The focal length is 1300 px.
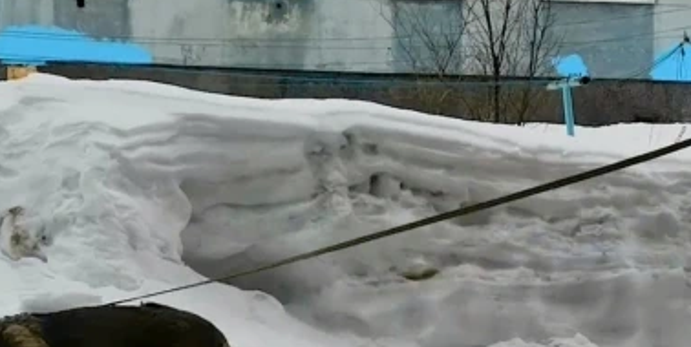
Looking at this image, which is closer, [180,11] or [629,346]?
[629,346]

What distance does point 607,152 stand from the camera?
22.1 ft

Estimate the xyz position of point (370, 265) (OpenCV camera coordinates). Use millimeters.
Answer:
(115, 427, 6030)

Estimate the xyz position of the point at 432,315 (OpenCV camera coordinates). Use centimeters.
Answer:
(40, 65, 594)

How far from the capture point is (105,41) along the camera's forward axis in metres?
19.6

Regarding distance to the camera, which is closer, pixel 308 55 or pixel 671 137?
pixel 671 137

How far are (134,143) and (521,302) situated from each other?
1.89 m

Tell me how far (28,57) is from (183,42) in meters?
2.19

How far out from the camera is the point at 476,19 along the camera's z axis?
19379 millimetres

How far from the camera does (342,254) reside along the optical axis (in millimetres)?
6031

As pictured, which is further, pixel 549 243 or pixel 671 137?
pixel 671 137

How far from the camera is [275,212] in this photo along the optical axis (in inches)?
239

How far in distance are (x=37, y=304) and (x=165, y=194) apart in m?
0.92

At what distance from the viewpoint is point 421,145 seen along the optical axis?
6.22 m

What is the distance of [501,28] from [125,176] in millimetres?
13857

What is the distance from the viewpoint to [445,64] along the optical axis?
1895cm

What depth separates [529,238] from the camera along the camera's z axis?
6175 millimetres

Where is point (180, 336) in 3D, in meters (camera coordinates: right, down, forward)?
(-0.52, 0.52, 4.21)

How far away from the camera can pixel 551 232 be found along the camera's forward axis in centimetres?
620

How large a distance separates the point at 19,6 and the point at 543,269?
48.5ft

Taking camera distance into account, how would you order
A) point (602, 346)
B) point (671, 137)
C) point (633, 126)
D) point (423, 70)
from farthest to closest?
1. point (423, 70)
2. point (633, 126)
3. point (671, 137)
4. point (602, 346)

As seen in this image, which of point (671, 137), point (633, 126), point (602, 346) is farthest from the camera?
point (633, 126)

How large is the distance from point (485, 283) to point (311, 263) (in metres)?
0.81
